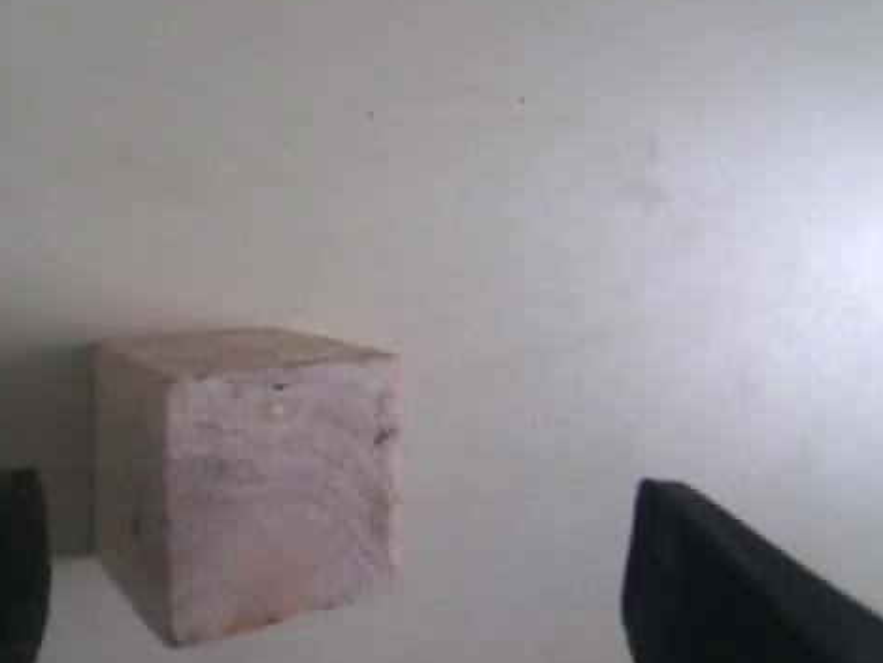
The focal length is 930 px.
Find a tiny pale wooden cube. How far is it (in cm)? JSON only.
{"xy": [249, 441], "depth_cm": 13.7}
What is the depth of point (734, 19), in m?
0.240
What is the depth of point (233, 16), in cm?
17.4
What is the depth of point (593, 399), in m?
0.227
